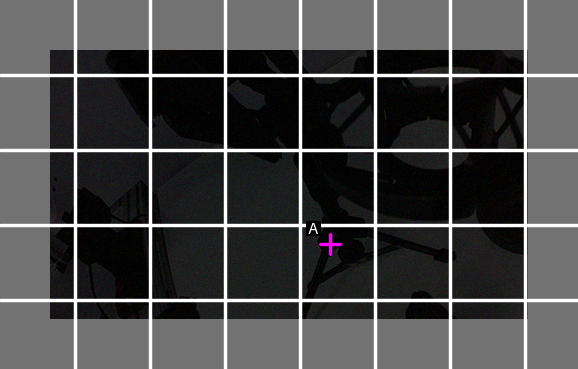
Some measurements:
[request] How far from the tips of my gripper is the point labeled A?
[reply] ~13.4 cm
